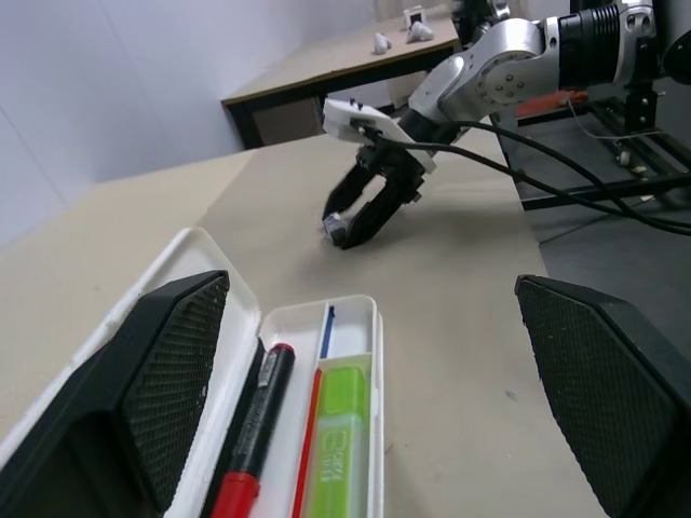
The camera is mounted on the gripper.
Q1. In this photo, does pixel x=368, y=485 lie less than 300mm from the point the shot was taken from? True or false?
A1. True.

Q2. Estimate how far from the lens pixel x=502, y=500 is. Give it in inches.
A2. 7.0in.

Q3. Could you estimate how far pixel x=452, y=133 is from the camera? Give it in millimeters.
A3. 362mm.

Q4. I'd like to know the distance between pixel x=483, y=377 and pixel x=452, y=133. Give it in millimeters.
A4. 217mm.

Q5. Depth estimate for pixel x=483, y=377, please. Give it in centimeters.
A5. 23.3cm.

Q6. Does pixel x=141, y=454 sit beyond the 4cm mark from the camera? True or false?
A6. True.

